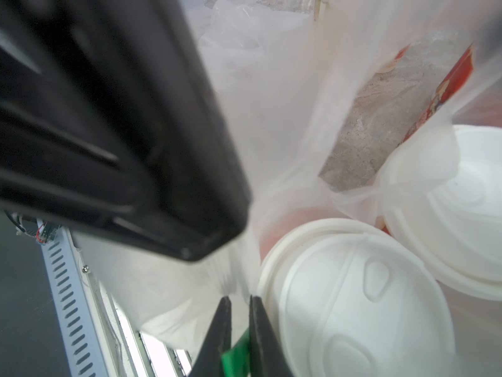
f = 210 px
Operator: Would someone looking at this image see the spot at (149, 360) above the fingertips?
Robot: No.
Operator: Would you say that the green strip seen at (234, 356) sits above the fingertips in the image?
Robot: No.
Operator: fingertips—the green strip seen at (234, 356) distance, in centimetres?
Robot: About 3 cm from the green strip seen at (234, 356).
